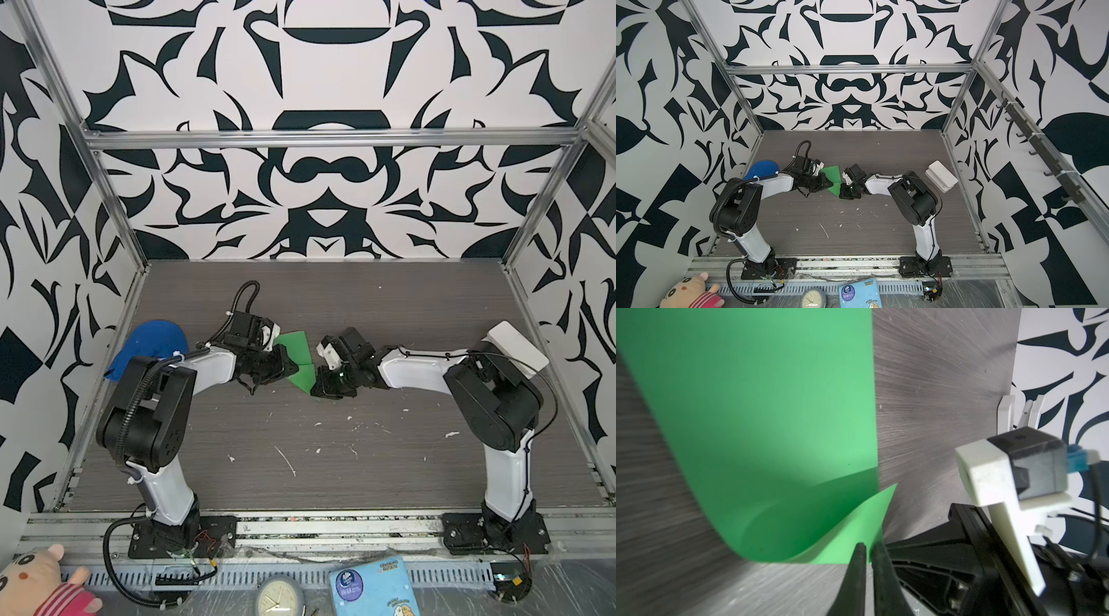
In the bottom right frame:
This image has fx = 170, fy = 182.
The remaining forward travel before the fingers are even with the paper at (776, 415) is 2.0 cm.
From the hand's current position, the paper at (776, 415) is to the left.
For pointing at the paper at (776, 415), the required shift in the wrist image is up.
